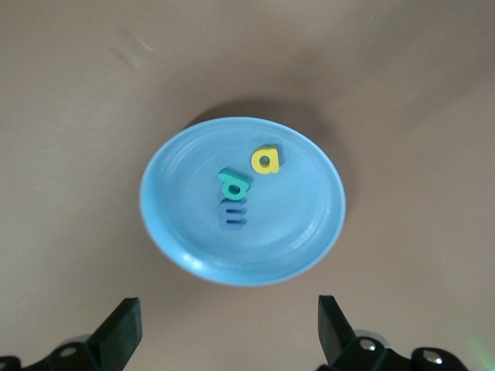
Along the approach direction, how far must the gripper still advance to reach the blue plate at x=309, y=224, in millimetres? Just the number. 154
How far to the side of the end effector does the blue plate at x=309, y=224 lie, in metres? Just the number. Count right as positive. +0.073
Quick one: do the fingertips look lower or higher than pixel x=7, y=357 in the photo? higher
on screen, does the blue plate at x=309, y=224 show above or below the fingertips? above
